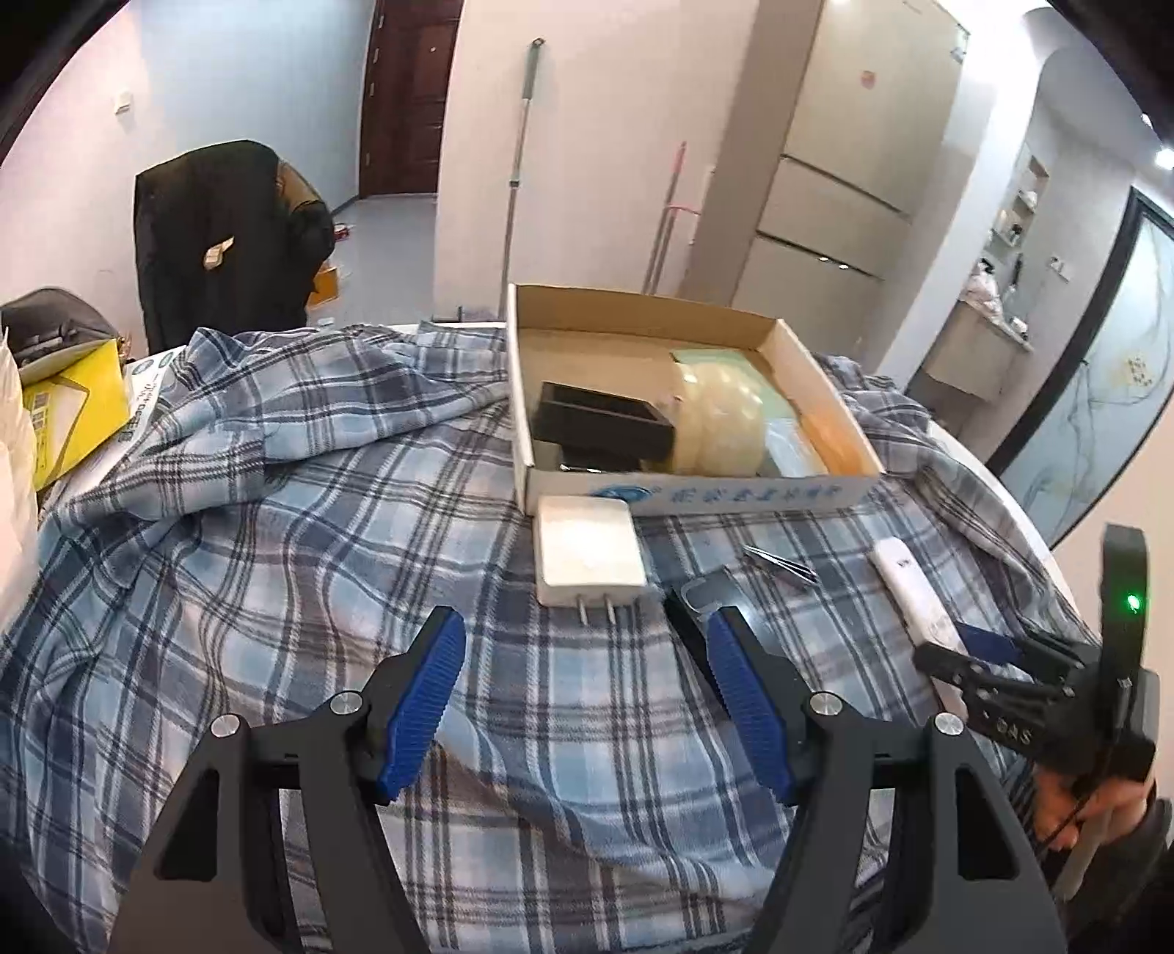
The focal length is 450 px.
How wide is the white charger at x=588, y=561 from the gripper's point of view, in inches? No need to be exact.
2 inches
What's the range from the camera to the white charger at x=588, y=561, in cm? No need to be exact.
19 centimeters
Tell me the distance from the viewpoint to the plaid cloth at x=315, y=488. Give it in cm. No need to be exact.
22 centimeters
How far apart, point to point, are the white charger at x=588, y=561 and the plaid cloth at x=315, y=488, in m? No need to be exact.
0.15 meters
